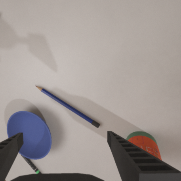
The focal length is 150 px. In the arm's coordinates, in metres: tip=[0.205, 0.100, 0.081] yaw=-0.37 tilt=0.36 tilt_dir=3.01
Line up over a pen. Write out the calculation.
Pen: pixel (31, 164)
Where the gripper would land: (91, 101)
Gap right in the image: about -0.141 m
Gap up in the image: about -0.170 m
Image right, in the arm's axes = (cos(yaw), sin(yaw)) = (cos(-0.37), sin(-0.37)) = (0.932, -0.362)
Image up, in the arm's axes = (-sin(yaw), cos(yaw)) = (0.362, 0.932)
Move = gap right * image right + gap up * image up = -0.141 * (0.932, -0.362) + (-0.170) * (0.362, 0.932) = (-0.193, -0.107) m
New position = tip + move = (0.205, 0.100) + (-0.193, -0.107) = (0.012, -0.007) m
Length of the move = sqrt((-0.193)^2 + (-0.107)^2) = 0.221 m
Lined up to begin with (within 0.02 m)? 0.221 >= 0.02, so no
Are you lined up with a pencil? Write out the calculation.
Pencil: pixel (69, 107)
Where the gripper would land: (91, 101)
Gap right in the image: about -0.041 m
Gap up in the image: about -0.014 m
Image right, in the arm's axes = (cos(yaw), sin(yaw)) = (cos(-0.37), sin(-0.37)) = (0.932, -0.362)
Image up, in the arm's axes = (-sin(yaw), cos(yaw)) = (0.362, 0.932)
Move = gap right * image right + gap up * image up = -0.041 * (0.932, -0.362) + (-0.014) * (0.362, 0.932) = (-0.043, 0.002) m
New position = tip + move = (0.205, 0.100) + (-0.043, 0.002) = (0.162, 0.102) m
Length of the move = sqrt((-0.043)^2 + 0.002^2) = 0.043 m
Lined up (within 0.02 m)? 0.043 >= 0.02, so no
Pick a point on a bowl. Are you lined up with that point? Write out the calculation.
Bowl: pixel (31, 134)
Where the gripper would land: (91, 101)
Gap right in the image: about -0.136 m
Gap up in the image: about -0.089 m
Image right, in the arm's axes = (cos(yaw), sin(yaw)) = (cos(-0.37), sin(-0.37)) = (0.932, -0.362)
Image up, in the arm's axes = (-sin(yaw), cos(yaw)) = (0.362, 0.932)
Move = gap right * image right + gap up * image up = -0.136 * (0.932, -0.362) + (-0.089) * (0.362, 0.932) = (-0.159, -0.034) m
New position = tip + move = (0.205, 0.100) + (-0.159, -0.034) = (0.046, 0.066) m
Length of the move = sqrt((-0.159)^2 + (-0.034)^2) = 0.163 m
Lined up (within 0.02 m)? 0.163 >= 0.02, so no
